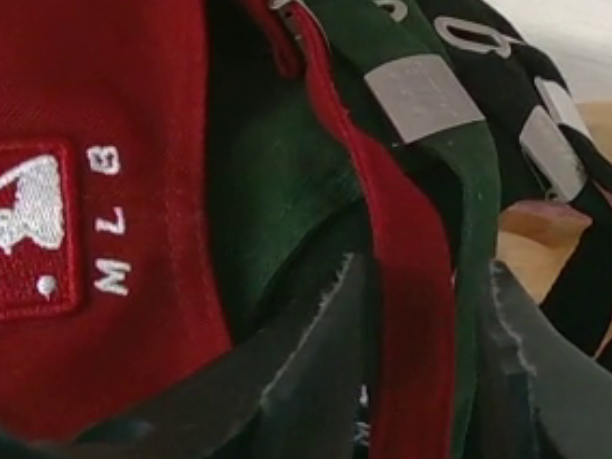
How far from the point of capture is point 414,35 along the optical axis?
0.604 feet

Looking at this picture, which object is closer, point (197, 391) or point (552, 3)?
point (197, 391)

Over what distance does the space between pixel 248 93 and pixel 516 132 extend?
5.8cm

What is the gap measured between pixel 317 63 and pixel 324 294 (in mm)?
56

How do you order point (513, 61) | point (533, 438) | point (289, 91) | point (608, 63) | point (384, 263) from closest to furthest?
point (533, 438) → point (384, 263) → point (289, 91) → point (513, 61) → point (608, 63)

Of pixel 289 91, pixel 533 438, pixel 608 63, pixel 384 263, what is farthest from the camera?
pixel 608 63

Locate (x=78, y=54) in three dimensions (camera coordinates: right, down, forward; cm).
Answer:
(-4.1, -3.3, 16.4)

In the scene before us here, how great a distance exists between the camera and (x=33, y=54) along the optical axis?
0.163m

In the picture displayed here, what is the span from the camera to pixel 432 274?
0.151 meters

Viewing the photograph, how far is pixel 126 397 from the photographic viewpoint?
158 mm

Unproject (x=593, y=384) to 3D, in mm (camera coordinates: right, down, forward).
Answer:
(31, 17, 87)

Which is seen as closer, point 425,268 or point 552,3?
point 425,268

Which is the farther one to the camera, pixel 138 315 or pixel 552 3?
pixel 552 3

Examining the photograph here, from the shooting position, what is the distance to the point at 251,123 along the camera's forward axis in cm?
17.5

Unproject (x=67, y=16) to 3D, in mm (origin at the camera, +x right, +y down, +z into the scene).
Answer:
(-44, -40, 166)

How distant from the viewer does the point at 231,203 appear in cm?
17.0

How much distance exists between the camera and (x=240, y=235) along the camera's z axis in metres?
0.168

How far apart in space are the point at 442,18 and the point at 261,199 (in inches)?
2.67

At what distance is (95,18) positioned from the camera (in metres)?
0.167

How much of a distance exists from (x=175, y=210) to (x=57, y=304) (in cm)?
2.6

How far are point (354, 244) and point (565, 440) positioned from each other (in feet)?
0.317

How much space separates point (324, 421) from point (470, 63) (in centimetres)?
10.7

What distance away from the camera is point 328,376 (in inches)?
4.41
